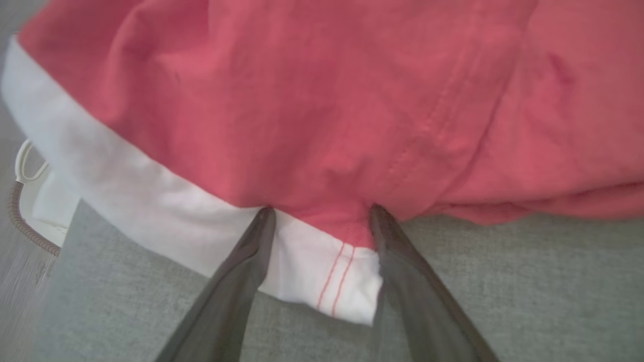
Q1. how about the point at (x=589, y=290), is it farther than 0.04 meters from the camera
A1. Yes.

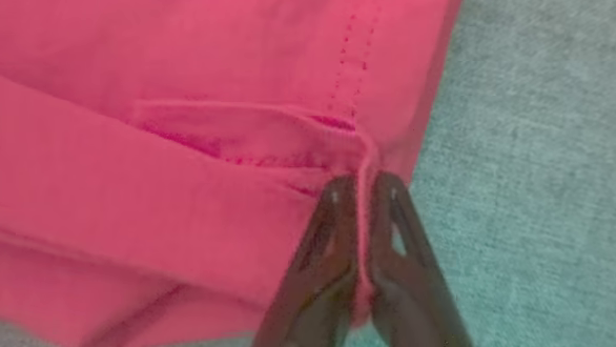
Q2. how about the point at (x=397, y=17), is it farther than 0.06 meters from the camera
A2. Yes.

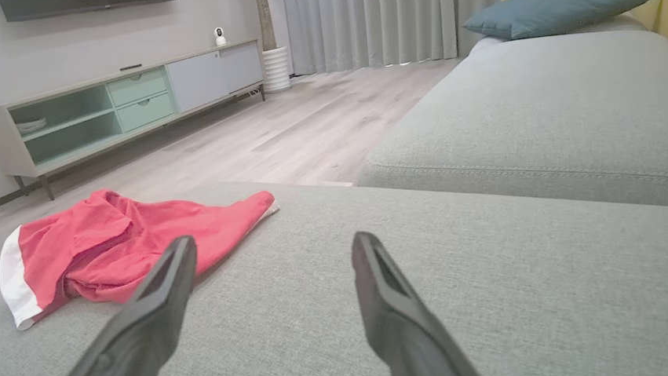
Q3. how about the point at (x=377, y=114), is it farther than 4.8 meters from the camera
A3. No.

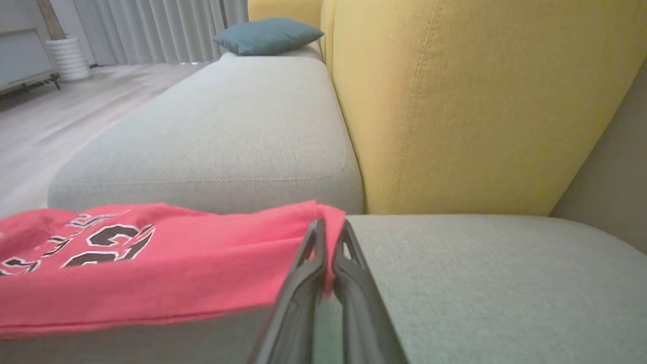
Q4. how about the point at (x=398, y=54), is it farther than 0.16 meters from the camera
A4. Yes.

